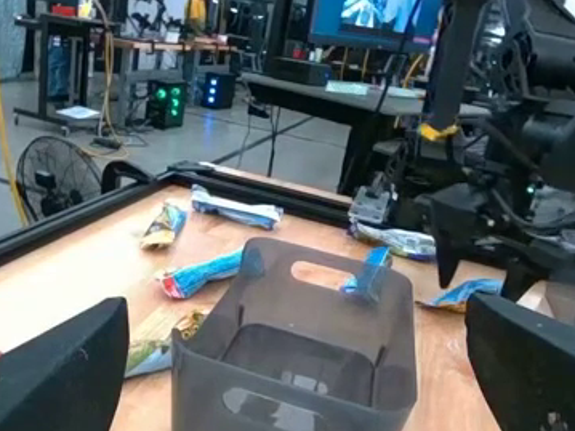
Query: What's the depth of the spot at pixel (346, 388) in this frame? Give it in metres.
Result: I'd estimate 0.407m.
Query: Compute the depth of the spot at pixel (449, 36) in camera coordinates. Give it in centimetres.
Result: Looks like 68.7cm.
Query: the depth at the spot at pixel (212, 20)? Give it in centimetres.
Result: Somewhere near 474.9cm.
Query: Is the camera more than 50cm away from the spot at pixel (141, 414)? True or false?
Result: false
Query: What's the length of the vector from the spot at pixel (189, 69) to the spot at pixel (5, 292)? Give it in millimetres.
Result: Approximately 4383mm.
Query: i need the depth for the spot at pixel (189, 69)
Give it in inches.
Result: Looks like 179.3in.
